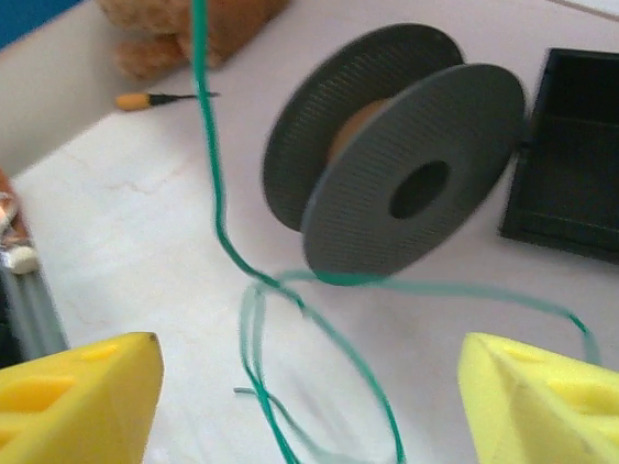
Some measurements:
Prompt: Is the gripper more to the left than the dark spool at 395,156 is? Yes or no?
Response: Yes.

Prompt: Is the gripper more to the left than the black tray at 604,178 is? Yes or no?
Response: Yes.

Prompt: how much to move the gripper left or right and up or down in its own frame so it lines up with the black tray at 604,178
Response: Right 27.0 centimetres, down 8.6 centimetres.

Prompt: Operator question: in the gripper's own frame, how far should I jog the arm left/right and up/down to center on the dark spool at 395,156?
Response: Right 5.3 centimetres, down 2.5 centimetres.

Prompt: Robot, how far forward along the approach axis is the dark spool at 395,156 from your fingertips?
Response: 18.5 centimetres.

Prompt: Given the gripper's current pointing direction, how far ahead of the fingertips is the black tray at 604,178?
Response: 29.3 centimetres.

